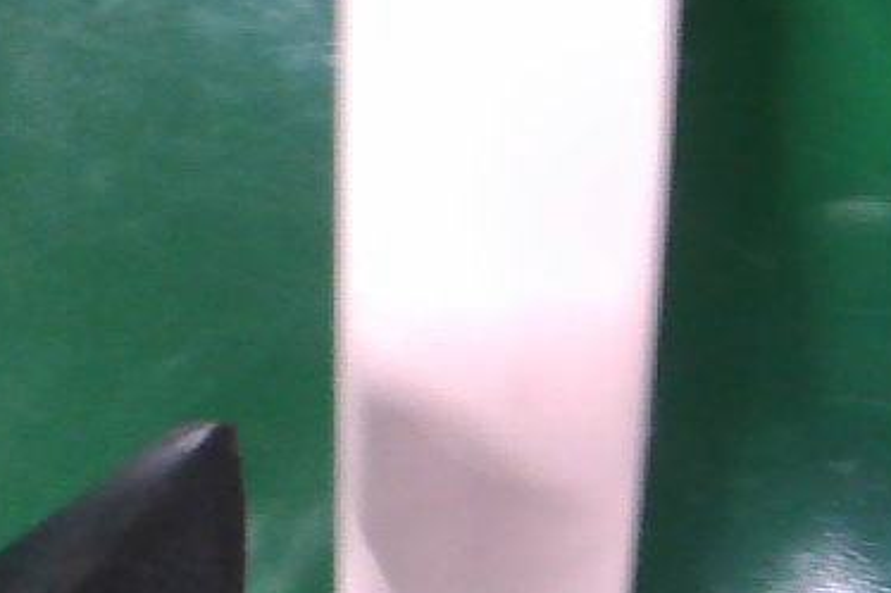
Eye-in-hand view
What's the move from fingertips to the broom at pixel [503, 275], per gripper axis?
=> 14 mm left, 14 mm up, 27 mm forward
